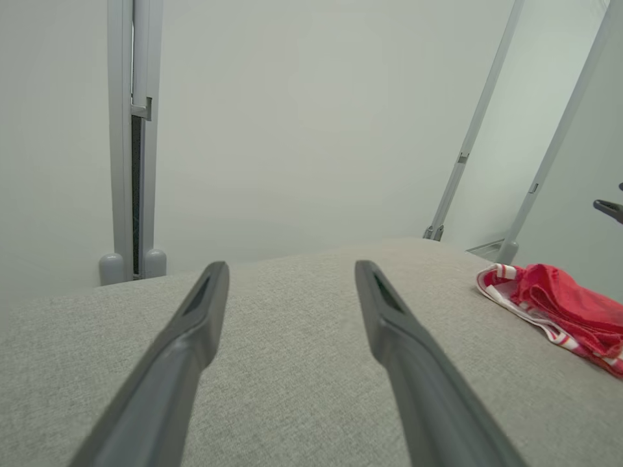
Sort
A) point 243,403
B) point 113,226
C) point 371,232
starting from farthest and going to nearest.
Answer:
point 371,232 → point 113,226 → point 243,403

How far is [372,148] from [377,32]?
0.25 m

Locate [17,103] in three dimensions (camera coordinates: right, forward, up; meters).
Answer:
(-0.375, 0.380, 0.168)

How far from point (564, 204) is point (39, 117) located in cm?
125.1

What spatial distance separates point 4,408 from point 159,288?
14.1 cm

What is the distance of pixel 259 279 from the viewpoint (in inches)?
13.14

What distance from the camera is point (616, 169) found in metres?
0.86

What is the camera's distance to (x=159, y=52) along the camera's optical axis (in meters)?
0.47

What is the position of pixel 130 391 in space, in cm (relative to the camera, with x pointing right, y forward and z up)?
(-3.7, 6.1, -3.2)

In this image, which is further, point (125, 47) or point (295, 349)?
point (125, 47)

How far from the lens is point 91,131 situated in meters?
0.45

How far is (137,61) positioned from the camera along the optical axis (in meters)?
0.46

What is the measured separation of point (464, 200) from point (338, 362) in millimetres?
1151

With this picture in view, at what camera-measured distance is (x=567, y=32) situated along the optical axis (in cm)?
118.0

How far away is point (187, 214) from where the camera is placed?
1.924 ft

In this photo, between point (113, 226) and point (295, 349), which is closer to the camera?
point (295, 349)

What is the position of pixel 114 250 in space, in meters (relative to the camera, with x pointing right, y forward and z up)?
(-0.340, 0.527, -0.030)

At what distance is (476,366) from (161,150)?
527 mm

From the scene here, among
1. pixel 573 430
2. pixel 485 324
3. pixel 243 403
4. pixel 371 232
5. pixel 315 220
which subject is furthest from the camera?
pixel 371 232

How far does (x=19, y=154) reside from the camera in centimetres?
39.7

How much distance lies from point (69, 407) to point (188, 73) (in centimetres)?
49.7

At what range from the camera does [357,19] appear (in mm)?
654

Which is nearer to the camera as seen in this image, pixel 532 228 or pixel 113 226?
pixel 113 226
